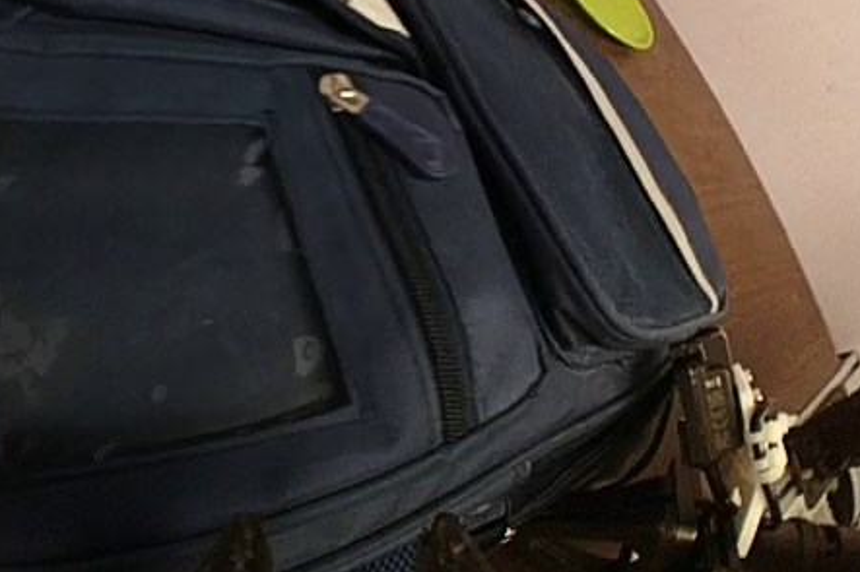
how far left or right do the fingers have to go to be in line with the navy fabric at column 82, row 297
In the left-right direction, the navy fabric at column 82, row 297 is displaced from the claw by 0.058 m left.
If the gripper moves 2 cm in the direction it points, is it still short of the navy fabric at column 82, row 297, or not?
yes
